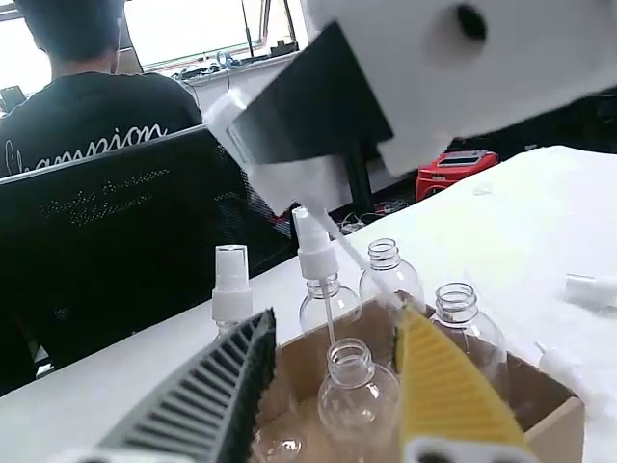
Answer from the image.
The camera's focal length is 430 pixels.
Input: How much farther from the camera is the point at (3, 275) than the point at (433, 86)? No need to be exact. Write numbers in words.
Output: Fifty-one centimetres.
Input: How much is the distance from the point at (433, 86) to the point at (281, 314)? No need to be exact. Write numbers in words.
Output: Forty-one centimetres.
Input: Guess how far the point at (362, 109) is from the lens. No need to be exact. Write numbers in words.
Output: Nine centimetres.
